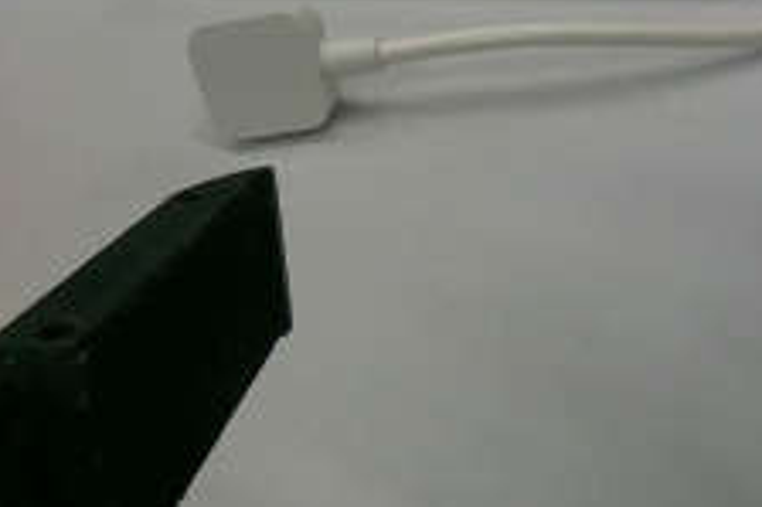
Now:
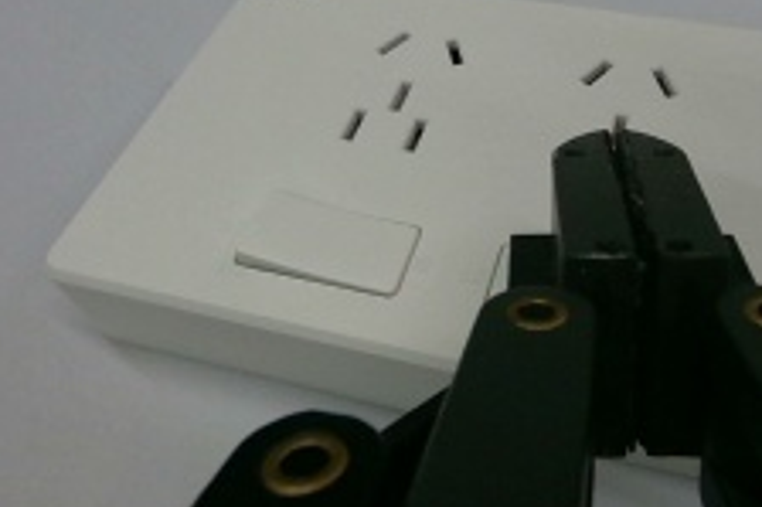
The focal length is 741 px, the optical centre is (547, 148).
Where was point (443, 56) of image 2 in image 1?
out of view
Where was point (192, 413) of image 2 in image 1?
[237, 5]
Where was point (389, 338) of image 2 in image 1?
out of view
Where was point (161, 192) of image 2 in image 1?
out of view
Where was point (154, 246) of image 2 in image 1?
out of view
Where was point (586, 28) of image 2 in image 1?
out of view
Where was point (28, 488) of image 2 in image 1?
[165, 32]
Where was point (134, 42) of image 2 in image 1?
out of view
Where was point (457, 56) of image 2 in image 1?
out of view
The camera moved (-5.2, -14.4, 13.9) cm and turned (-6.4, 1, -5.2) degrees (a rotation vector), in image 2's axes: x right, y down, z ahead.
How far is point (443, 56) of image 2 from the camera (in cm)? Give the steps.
Match in image 1: out of view, so can't triangulate
Depth by eye ≈ 15.3 cm
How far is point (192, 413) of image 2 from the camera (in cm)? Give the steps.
Match in image 1: (237, 5)
Lens distortion: small
Corrected for the turn = (237, 5) rotated by (6.4, -1, 5.2) degrees = (231, -114)
Disparity in y = -114 − 413 = -527 px
Pixels from centre = -114 − 148 = -262 px
Depth = (focal length × move down − pixels from centre × move ahead) ÷ disparity = (741 × (-14.4) − (-262) × 13.9) ÷ (-527) = (-10670.4 − (-3641.8)) ÷ (-527) = -7028.6 ÷ (-527) = 13.3 cm
